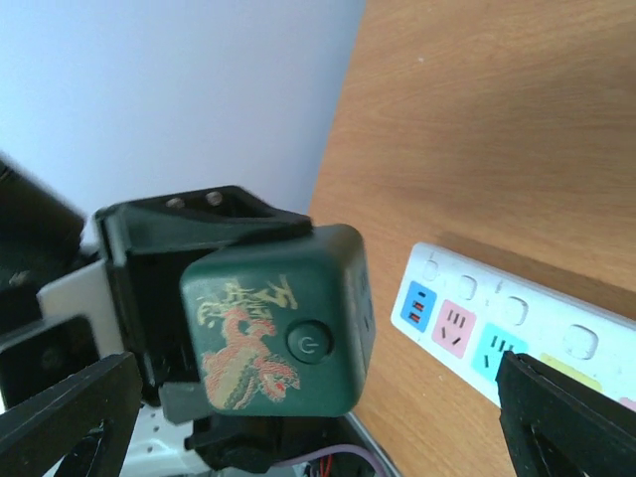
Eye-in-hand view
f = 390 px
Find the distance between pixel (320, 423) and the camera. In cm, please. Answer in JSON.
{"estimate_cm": 42.7}
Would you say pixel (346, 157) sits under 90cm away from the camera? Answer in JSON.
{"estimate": true}
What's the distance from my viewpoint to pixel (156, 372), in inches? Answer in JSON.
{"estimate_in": 7.0}
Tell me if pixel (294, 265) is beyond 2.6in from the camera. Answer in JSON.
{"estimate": true}
